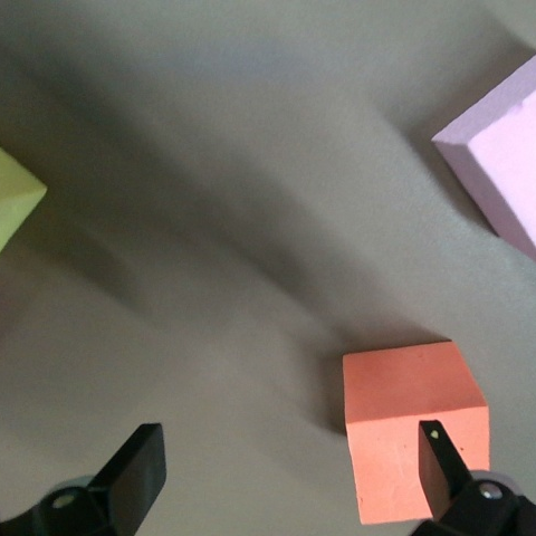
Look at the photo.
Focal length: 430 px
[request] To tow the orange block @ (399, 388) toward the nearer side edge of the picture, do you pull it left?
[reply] no
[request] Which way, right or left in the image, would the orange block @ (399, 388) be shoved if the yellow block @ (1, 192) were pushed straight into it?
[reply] right
